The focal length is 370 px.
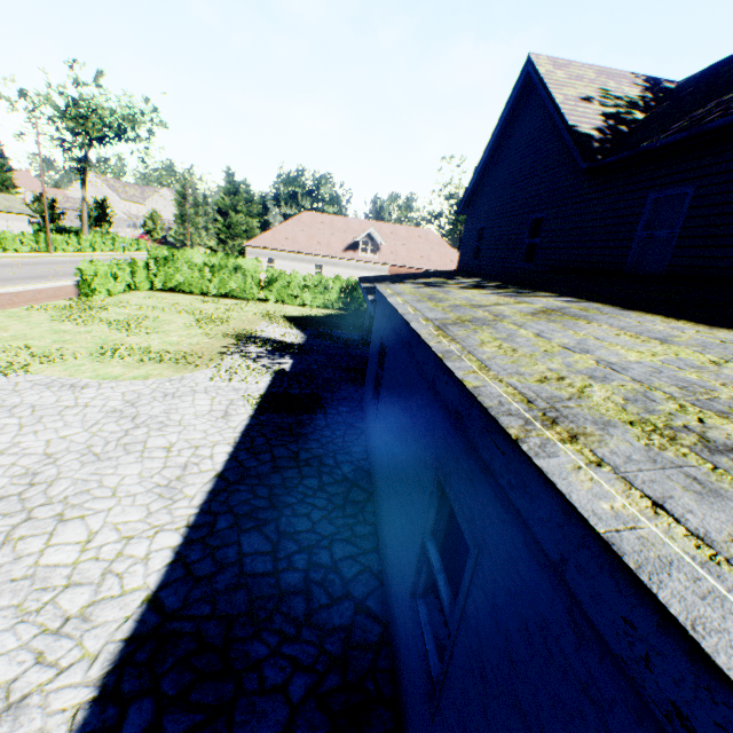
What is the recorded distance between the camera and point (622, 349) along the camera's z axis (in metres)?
2.80

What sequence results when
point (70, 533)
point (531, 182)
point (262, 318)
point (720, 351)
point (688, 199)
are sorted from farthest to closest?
1. point (262, 318)
2. point (531, 182)
3. point (688, 199)
4. point (70, 533)
5. point (720, 351)

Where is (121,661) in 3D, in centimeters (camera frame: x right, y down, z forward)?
(-244, 295, 366)

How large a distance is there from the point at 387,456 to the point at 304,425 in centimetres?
377

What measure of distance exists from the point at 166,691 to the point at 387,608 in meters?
2.42

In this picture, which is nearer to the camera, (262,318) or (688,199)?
(688,199)

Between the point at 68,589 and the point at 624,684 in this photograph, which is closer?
the point at 624,684

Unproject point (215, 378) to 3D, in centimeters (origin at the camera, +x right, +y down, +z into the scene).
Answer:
(-458, 37, 1114)

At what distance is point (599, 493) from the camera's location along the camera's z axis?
128 centimetres

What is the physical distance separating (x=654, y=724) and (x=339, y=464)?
6.72 metres

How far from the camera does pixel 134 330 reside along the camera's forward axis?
14961 mm

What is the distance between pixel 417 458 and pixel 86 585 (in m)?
4.23

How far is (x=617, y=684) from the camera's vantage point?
1170 millimetres

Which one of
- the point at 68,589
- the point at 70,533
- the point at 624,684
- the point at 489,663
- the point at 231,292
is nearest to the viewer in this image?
the point at 624,684

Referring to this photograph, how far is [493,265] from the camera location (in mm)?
14750

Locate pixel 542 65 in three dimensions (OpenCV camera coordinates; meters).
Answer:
(5.75, -9.83, 11.98)

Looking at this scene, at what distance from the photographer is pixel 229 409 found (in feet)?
30.4

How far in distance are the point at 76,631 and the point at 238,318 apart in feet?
55.9

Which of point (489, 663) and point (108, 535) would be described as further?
point (108, 535)

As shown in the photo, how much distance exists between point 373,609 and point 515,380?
377cm

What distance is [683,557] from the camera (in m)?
1.01

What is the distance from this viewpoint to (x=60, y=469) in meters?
6.30

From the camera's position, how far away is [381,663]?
396 cm
